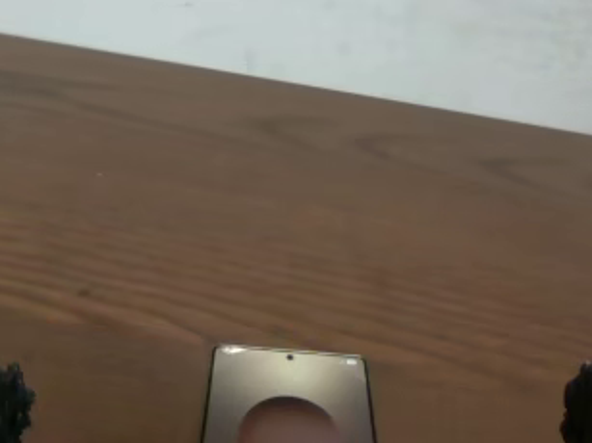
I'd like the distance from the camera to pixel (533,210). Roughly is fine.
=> I'd estimate 49 cm.
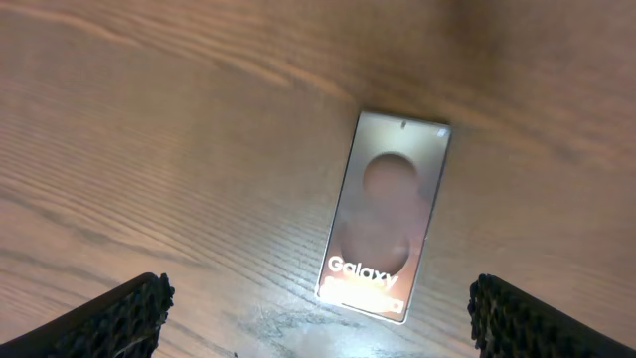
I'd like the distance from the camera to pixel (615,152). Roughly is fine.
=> I'd estimate 24 cm.
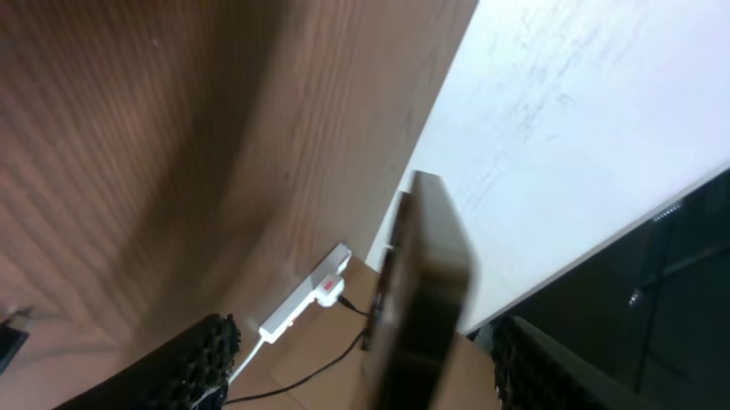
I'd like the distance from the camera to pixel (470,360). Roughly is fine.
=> I'd estimate 104 cm.
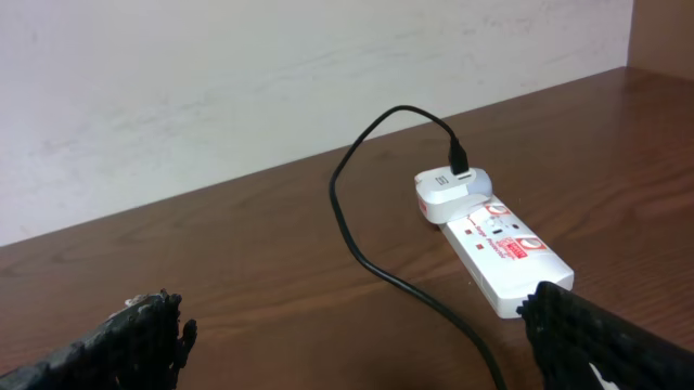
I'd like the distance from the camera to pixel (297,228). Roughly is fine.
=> I'd estimate 44 cm.
